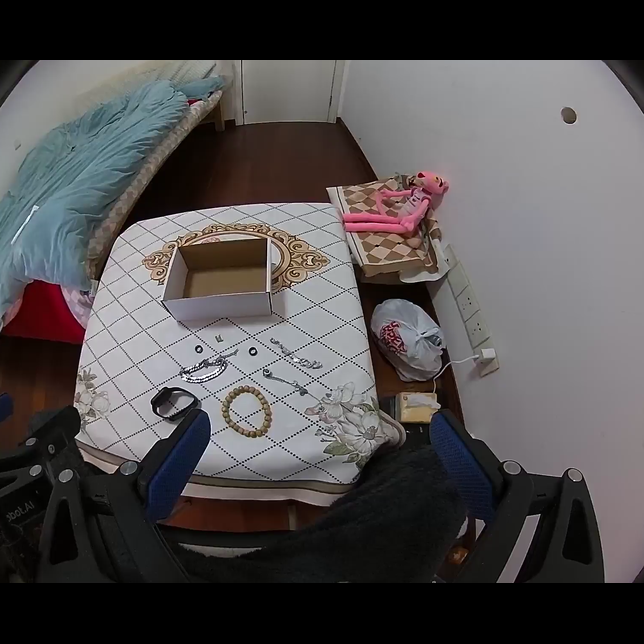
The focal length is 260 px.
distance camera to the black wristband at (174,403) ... 0.36 m.
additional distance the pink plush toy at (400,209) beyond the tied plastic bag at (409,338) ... 0.13 m.
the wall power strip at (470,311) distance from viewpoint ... 0.72 m.
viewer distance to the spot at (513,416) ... 0.53 m.
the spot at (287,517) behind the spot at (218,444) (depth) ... 0.28 m.
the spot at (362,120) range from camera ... 1.44 m.
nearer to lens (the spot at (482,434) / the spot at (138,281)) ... The spot at (138,281).
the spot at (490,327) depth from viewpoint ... 0.64 m.
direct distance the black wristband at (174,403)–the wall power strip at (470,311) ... 0.80 m.
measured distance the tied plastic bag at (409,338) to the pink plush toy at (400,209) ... 0.49 m.
